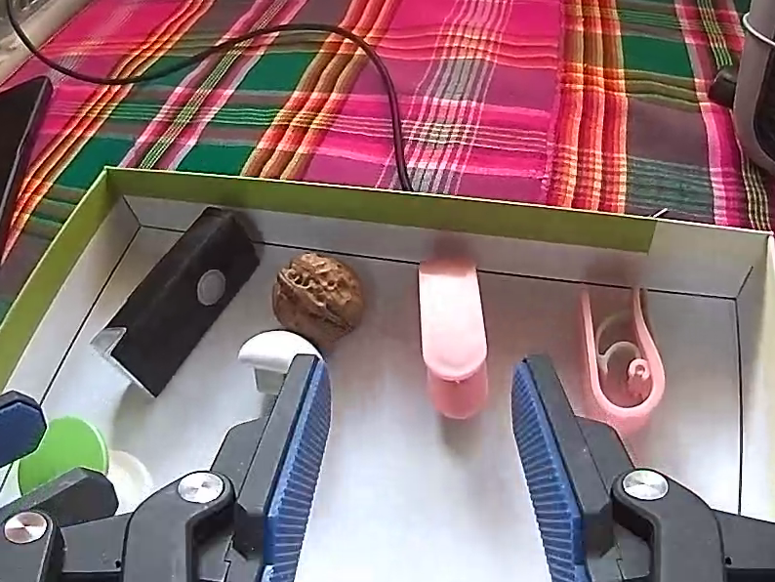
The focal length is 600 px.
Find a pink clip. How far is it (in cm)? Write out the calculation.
Location: (453, 339)
Opposite edges: (420, 340), (486, 334)
Size in the image = sqrt((486 - 420)^2 + (340 - 334)^2) = 66 px
Real size ≈ 1.8 cm
Distance = focal length * real size / size in the image = 600 * 1.8 / 66 = 16.4 cm
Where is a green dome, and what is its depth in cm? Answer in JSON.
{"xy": [67, 443], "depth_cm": 14.3}
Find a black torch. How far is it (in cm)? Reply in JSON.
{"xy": [180, 312], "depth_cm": 18.6}
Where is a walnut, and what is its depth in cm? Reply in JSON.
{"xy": [318, 298], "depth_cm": 17.9}
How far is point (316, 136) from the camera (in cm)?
26.3
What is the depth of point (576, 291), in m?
0.192
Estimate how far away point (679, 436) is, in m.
0.156
